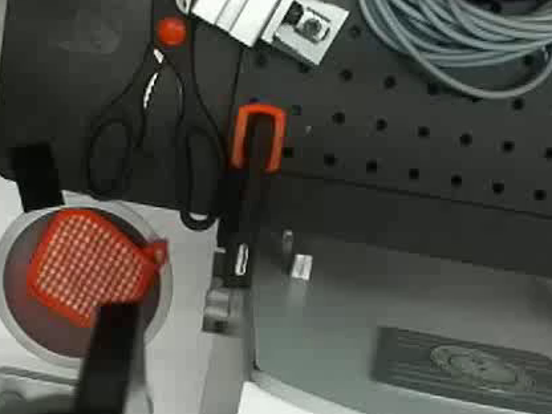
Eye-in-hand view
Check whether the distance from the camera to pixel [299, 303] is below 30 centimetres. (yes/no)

No

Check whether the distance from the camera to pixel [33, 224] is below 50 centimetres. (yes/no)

No

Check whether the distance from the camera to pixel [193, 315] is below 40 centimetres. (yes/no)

No

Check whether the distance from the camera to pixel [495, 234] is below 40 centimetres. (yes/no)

No

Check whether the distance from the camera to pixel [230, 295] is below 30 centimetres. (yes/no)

No

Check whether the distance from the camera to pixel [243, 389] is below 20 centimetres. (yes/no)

No

